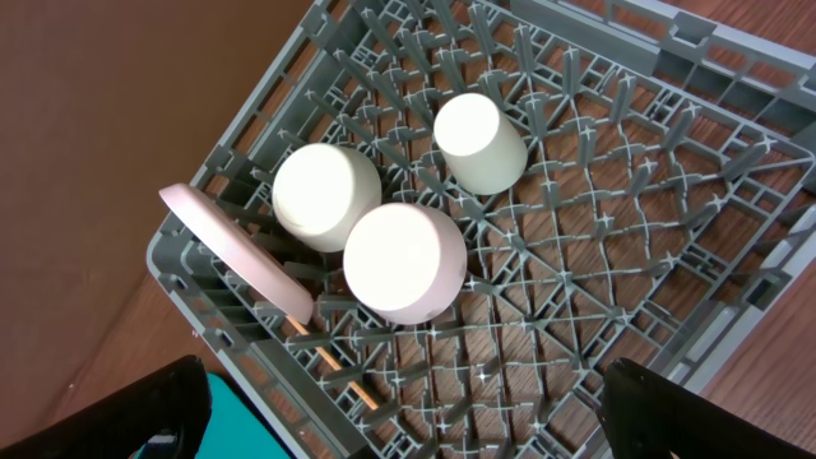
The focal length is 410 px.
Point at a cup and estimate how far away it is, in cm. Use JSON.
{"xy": [480, 142], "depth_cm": 33.9}
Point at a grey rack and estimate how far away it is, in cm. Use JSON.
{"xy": [667, 184], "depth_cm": 37.2}
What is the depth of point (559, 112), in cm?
41.9
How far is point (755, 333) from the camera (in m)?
0.34
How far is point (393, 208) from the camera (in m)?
0.38
